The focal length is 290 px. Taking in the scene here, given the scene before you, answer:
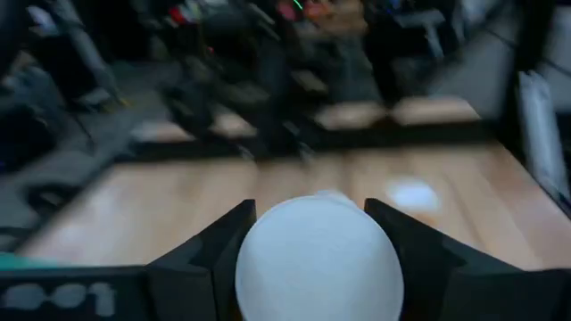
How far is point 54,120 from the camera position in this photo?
2.795m

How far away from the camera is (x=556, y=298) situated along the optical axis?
36 millimetres

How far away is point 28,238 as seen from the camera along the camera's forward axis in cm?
44.5

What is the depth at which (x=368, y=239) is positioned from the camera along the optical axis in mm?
77

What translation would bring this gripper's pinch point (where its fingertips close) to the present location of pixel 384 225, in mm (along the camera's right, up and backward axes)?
(18, 1, 25)

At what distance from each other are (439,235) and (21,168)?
327.3cm

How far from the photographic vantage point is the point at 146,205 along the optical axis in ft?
1.564

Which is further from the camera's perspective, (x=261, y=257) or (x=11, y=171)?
(x=11, y=171)

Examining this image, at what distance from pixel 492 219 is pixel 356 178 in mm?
176

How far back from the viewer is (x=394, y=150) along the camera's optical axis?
48.2cm

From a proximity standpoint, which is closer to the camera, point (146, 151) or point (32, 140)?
point (146, 151)

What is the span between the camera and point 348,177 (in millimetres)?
442

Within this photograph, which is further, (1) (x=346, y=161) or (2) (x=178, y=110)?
(1) (x=346, y=161)

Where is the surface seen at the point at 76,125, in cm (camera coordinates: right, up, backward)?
(-222.3, 40.0, -300.4)

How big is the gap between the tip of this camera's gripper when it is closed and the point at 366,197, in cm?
30.9

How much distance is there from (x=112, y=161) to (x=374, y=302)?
26.76 inches

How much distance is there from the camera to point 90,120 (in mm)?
3076

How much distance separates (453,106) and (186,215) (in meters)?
0.516

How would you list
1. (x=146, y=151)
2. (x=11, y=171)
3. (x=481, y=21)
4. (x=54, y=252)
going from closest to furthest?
(x=481, y=21) < (x=54, y=252) < (x=146, y=151) < (x=11, y=171)

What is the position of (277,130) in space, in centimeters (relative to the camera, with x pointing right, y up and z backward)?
(-1.9, 5.7, -50.8)

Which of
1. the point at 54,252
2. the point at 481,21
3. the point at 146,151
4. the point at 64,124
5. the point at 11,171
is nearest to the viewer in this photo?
the point at 481,21

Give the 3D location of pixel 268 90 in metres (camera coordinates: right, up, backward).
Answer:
(-0.021, 0.076, -0.302)

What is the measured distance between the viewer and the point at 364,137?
0.505 meters

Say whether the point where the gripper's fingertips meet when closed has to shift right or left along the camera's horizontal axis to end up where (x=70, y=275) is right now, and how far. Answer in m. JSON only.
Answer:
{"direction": "left", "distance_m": 0.038}

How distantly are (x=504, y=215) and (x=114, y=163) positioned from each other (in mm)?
691

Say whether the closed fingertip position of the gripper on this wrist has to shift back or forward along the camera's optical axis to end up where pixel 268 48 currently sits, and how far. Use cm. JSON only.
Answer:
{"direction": "forward", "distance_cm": 18.0}

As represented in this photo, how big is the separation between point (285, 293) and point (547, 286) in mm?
51
